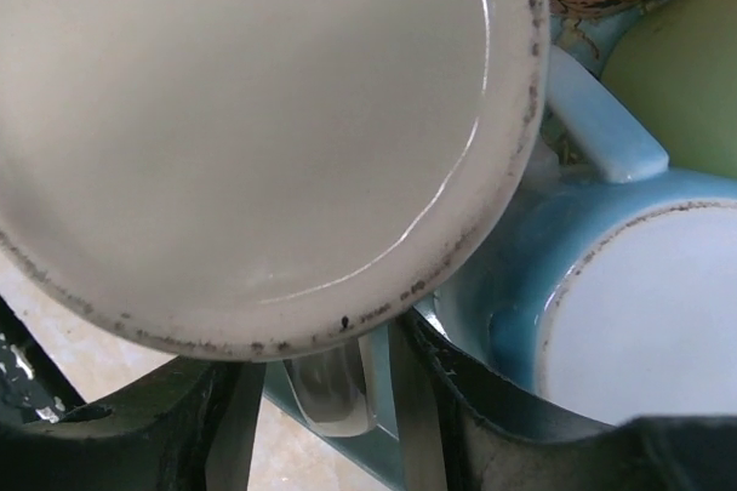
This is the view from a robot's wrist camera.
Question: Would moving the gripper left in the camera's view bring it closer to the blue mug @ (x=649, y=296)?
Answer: No.

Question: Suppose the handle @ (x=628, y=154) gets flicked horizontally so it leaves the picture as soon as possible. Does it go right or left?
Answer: Right.

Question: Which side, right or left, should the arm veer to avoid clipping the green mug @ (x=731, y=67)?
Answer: Left.

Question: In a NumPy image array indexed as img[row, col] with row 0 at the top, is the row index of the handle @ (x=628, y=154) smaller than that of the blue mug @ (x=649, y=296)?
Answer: Yes.

